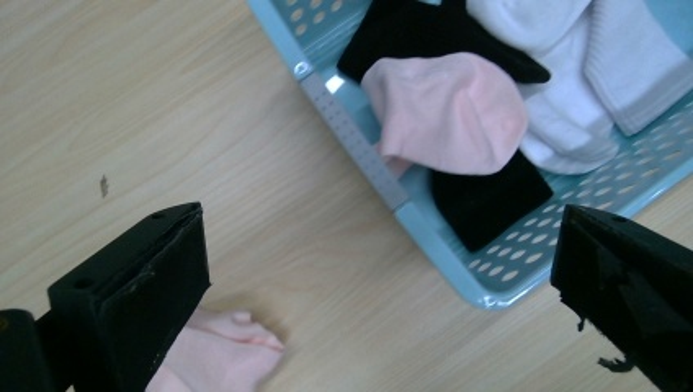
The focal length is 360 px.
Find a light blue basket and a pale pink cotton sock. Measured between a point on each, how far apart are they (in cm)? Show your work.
Light blue basket: at (494, 273), depth ≈ 18.8 cm
Pale pink cotton sock: at (447, 100), depth ≈ 20.8 cm
Gap in the image plane ≈ 10.0 cm
Depth gap = 20.8 − 18.8 = 2.0 cm
Straight-line distance = √(gap in the image plane² + depth gap²) = √(10.0² + 2.0²) = 10.2 cm
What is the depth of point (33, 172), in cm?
25.7
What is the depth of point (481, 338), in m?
0.240
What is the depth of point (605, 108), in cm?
24.7
